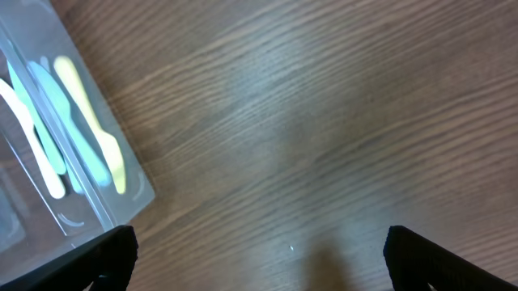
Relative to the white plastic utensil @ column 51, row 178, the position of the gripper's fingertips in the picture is lower.
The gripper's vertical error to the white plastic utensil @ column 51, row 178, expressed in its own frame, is 0.111 meters down.
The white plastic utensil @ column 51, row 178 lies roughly 0.366 meters from the fingertips.
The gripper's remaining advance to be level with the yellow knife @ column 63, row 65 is 0.240 meters.
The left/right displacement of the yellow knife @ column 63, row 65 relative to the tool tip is 0.226 meters left.
